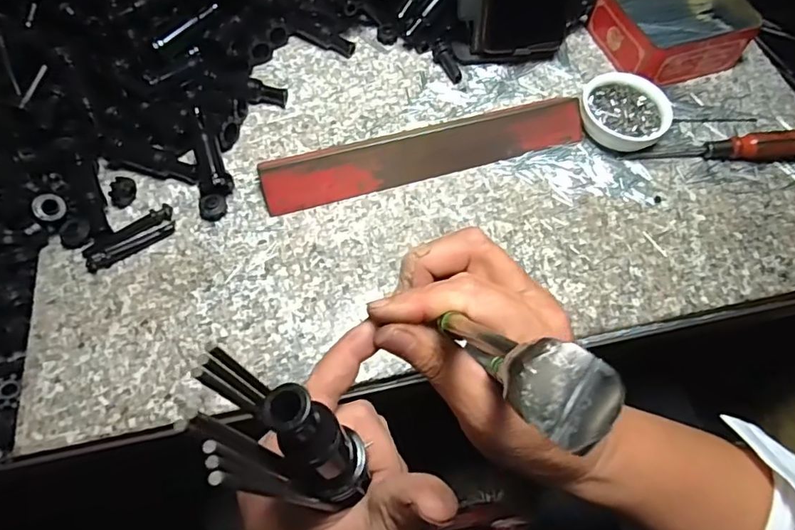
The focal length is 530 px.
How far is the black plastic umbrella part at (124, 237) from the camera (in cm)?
36.1
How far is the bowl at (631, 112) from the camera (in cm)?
44.3
